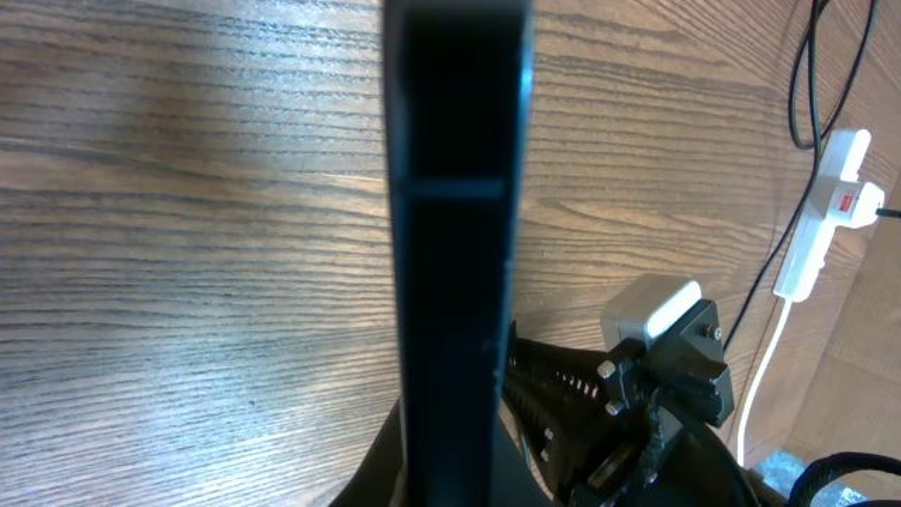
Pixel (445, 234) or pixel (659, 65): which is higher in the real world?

It's pixel (445, 234).

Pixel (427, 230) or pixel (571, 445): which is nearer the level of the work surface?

Pixel (571, 445) is lower.

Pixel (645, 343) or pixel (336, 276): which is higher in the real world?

It's pixel (645, 343).

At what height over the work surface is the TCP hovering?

I'd estimate 0.121 meters.

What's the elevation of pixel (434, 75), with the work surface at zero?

Its height is 0.148 meters.

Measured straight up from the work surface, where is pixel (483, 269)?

It's 0.150 meters up.

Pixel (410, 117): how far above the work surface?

Its height is 0.147 meters.

